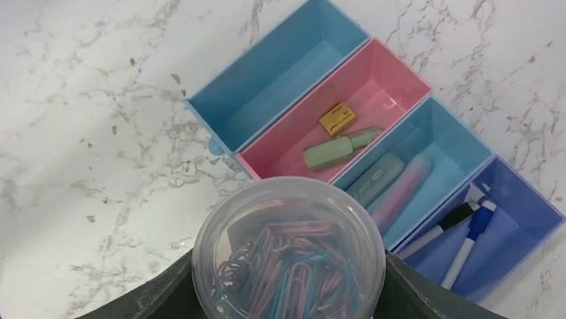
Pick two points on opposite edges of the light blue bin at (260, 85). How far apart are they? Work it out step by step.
Actual span ≈ 17.6 cm
Edges: (208, 129), (346, 16)
Span in pixels = sqrt((346 - 208)^2 + (129 - 16)^2) = 178 px
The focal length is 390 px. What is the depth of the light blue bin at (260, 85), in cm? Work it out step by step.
Depth = focal length * actual span / span in pixels = 390 * 17.6 / 178 = 38.6 cm
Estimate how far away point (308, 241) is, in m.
0.135
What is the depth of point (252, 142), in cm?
34.6
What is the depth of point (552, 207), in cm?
30.6
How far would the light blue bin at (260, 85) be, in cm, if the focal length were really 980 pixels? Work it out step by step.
Depth = focal length * actual span / span in pixels = 980 * 17.6 / 178 = 96.9 cm
